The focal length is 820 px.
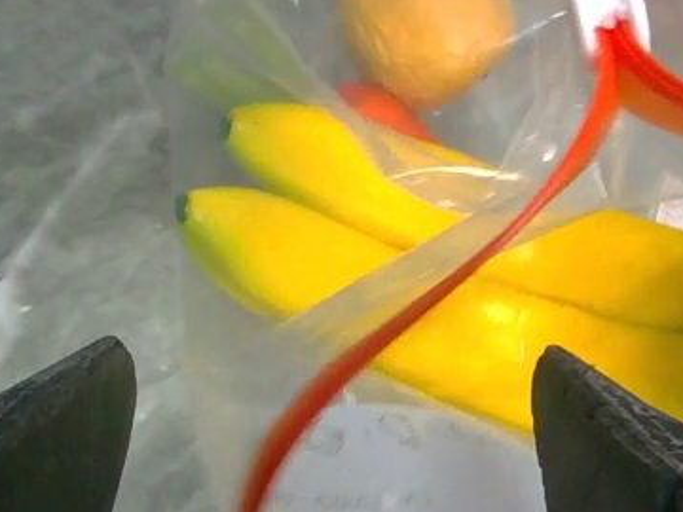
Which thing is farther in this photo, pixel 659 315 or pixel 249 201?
pixel 249 201

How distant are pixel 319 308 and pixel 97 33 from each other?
0.510 ft

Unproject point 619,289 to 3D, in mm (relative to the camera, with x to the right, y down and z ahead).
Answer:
(71, 9, 206)

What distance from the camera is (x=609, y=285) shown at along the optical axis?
207 mm

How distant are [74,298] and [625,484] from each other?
0.236m

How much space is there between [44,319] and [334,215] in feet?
0.400

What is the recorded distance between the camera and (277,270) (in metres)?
0.221

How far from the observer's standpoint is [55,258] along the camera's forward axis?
29.0cm

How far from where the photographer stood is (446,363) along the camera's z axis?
21.0 cm

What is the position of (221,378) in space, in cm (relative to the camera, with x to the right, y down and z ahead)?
(-4.6, 4.8, 31.9)

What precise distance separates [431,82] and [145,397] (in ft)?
0.503

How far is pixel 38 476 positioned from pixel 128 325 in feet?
0.653

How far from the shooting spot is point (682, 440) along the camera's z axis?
0.097m

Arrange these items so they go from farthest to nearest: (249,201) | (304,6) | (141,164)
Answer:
1. (304,6)
2. (141,164)
3. (249,201)

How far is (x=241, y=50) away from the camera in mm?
331

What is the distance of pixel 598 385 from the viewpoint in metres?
0.117

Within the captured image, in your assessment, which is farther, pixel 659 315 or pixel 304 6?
pixel 304 6

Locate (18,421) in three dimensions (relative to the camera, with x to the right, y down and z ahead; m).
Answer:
(-0.040, 0.021, 0.103)

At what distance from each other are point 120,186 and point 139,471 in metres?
0.104

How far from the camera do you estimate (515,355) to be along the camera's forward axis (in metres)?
0.207

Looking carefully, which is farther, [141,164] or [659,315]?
[141,164]

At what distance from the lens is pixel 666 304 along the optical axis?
20.3 centimetres

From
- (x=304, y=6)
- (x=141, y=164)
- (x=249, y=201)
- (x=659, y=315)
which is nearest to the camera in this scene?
(x=659, y=315)
